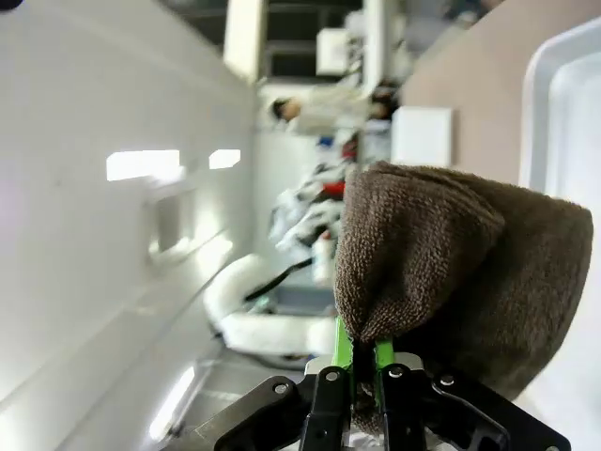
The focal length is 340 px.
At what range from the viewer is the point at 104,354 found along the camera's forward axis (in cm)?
209.1

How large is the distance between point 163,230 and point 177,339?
3.795 feet

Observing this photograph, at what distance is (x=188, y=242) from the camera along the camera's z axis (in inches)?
137.58

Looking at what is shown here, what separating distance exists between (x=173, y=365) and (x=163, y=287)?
0.85 metres

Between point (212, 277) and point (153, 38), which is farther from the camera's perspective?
point (212, 277)

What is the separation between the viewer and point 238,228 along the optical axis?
16.702 feet

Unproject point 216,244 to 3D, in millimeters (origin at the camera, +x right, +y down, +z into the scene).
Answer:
(-999, 113, 4255)

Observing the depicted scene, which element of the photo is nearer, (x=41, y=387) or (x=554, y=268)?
(x=554, y=268)

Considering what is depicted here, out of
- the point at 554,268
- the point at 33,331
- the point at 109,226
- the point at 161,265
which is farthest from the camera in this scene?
the point at 161,265

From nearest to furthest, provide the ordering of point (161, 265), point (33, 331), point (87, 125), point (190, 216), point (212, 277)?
point (33, 331), point (87, 125), point (161, 265), point (190, 216), point (212, 277)

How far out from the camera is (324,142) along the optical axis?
5641 mm

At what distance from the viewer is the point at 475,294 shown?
4.43 inches

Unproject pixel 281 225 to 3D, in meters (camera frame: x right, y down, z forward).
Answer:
(-0.093, -0.064, 2.244)

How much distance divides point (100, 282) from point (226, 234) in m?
2.61

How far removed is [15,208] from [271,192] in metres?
4.63

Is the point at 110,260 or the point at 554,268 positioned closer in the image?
the point at 554,268

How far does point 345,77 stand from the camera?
5190 millimetres

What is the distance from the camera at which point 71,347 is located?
1759 millimetres

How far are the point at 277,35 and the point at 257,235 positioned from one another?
3.56 meters

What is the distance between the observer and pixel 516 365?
4.18 inches

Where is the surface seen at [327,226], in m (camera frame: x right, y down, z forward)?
(0.099, -0.028, 1.061)

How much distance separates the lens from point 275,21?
5177mm

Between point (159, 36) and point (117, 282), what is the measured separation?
2.04 metres
